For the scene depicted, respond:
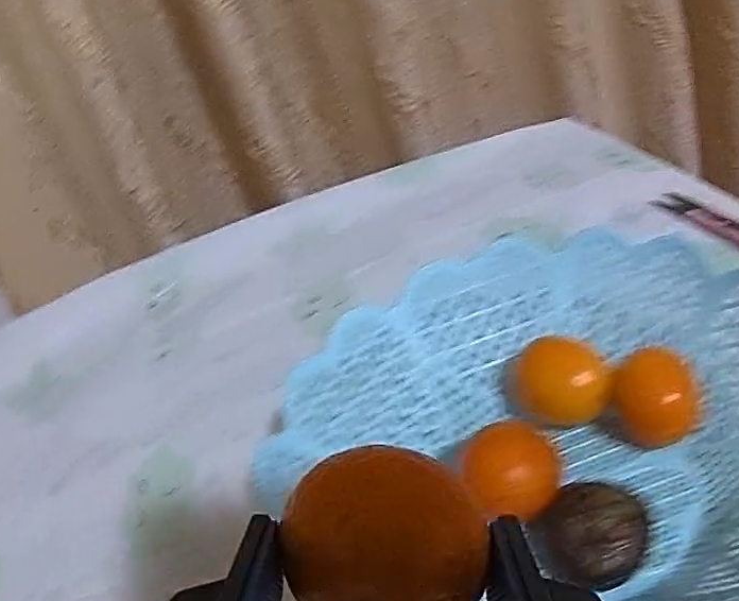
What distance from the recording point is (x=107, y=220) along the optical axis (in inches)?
27.74

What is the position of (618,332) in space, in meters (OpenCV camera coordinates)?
(0.113, 0.013, 0.281)

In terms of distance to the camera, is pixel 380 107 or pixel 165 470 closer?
pixel 165 470

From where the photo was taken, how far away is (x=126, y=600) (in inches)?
10.05

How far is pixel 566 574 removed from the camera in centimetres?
19.3

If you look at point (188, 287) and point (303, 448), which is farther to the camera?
point (188, 287)

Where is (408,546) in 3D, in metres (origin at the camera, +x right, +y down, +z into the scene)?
(0.006, 0.041, 0.103)

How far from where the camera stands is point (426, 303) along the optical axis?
0.978ft

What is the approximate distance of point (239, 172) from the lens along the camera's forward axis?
76.5cm

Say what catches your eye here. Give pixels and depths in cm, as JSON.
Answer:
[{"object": "blue basket", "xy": [736, 311], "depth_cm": 24.1}, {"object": "orange", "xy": [382, 545], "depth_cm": 10.3}]

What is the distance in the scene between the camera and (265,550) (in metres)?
0.103

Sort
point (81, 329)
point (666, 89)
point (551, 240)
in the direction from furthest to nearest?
point (666, 89)
point (81, 329)
point (551, 240)

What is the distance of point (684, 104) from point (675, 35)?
0.322 ft

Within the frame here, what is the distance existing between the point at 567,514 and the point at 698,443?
0.244 ft

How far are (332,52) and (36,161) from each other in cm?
36.1

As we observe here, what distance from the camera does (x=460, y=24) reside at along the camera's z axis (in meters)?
0.761

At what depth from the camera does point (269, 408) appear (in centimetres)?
34.2

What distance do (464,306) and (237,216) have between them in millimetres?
559
